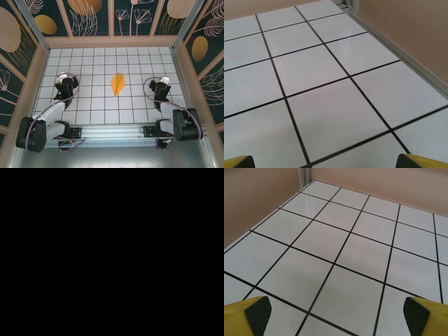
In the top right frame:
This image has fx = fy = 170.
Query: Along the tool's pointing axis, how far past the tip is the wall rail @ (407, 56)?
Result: Looks like 219 millimeters.
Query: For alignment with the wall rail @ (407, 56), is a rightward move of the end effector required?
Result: Yes
